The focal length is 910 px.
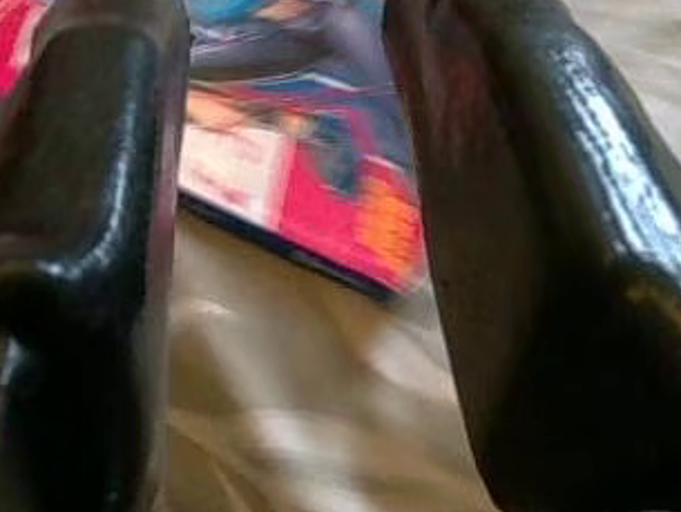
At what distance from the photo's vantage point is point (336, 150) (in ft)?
1.098

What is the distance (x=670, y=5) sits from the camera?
0.403m

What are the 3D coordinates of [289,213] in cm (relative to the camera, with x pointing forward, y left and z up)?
(31.8, 1.9, 1.5)

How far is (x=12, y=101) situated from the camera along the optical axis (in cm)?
7.7

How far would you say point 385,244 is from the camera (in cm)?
31.4

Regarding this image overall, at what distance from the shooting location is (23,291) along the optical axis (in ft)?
0.231

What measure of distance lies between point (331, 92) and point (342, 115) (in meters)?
0.012

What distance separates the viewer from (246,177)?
325 millimetres

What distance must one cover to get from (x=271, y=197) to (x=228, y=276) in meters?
0.032

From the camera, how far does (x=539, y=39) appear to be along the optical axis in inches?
2.93

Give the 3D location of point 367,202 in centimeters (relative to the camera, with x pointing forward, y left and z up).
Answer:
(32.3, -0.9, 2.0)

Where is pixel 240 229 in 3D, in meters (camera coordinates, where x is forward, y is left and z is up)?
(0.318, 0.037, 0.010)

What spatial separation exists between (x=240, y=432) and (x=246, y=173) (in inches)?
3.57

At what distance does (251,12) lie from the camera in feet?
1.220

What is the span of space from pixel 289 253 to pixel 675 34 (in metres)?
0.205

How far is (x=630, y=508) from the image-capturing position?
8.4cm

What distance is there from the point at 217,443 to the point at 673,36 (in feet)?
0.847
